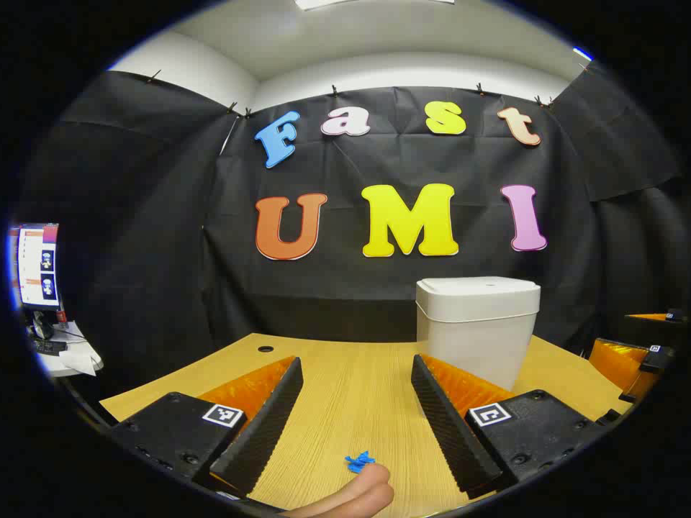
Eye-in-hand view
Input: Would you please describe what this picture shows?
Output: A fisheye view shows an open gripper with black and orange jaws over a wooden table, with a person's fingertips near a small crumpled blue item, a white lidded bin, and colourful letters spelling "Fast UMI" on a black curtain behind.
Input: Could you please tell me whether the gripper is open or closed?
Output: It is open.
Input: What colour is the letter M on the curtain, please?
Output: The letter M is yellow.
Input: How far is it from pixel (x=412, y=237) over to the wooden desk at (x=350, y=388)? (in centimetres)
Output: 55.6 cm
